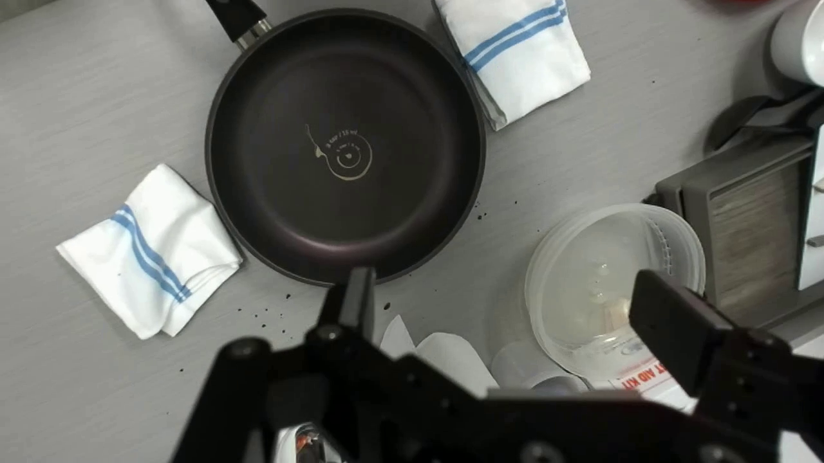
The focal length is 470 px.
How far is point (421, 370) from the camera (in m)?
0.095
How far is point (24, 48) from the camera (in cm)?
47.1
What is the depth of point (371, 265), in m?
0.588
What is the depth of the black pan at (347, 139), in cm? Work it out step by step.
Real span ≈ 30.4 cm
Opposite edges: (206, 141), (485, 144)
Span in pixels = sqrt((485 - 206)^2 + (144 - 141)^2) = 279 px
Distance = focal length * real span / span in pixels = 470 * 30.4 / 279 = 51.2 cm
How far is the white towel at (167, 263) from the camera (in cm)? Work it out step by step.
Real span ≈ 14.2 cm
Opposite edges: (118, 210), (203, 302)
Span in pixels = sqrt((203 - 118)^2 + (302 - 210)^2) = 125 px
Distance = focal length * real span / span in pixels = 470 * 14.2 / 125 = 53.4 cm
